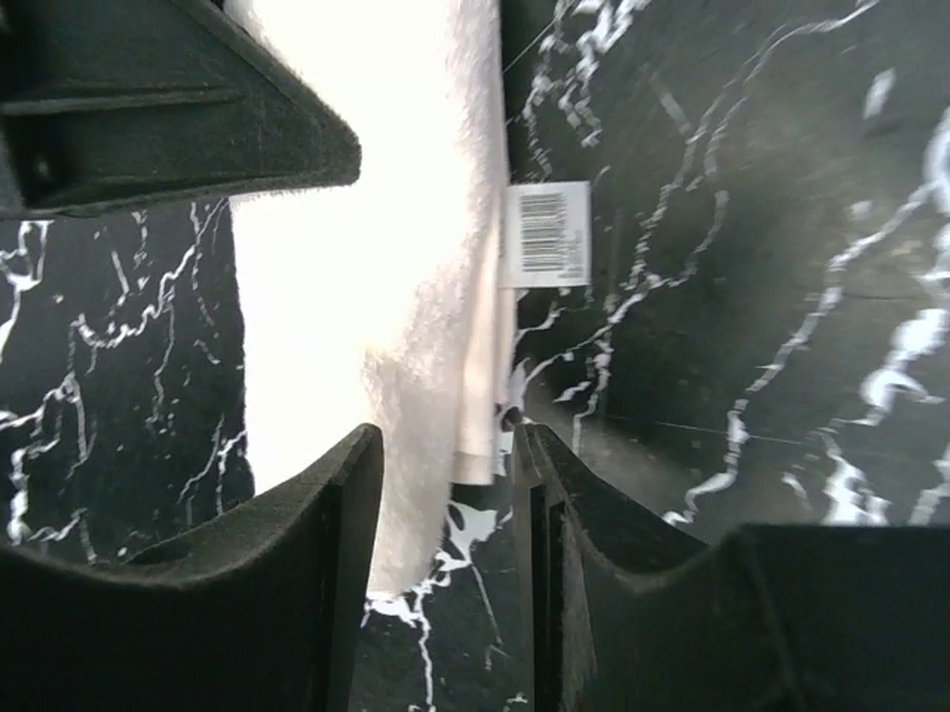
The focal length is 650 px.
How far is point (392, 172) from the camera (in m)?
0.17
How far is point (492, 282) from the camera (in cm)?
19.0
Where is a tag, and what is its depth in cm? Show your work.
Pixel: (548, 206)
Opposite edges: (546, 183), (546, 287)
Size in pixels = 287 - 183 = 104 px
Physical size ≈ 3.1 cm
Distance from the camera = focal length * physical size / size in pixels = 650 * 3.1 / 104 = 19.4 cm
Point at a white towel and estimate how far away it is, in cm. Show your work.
Pixel: (373, 303)
Opposite edges: (241, 300), (498, 290)
Size in pixels = sqrt((498 - 241)^2 + (300 - 290)^2) = 257 px
Physical size ≈ 7.7 cm
Distance from the camera = focal length * physical size / size in pixels = 650 * 7.7 / 257 = 19.5 cm
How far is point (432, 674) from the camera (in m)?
0.24
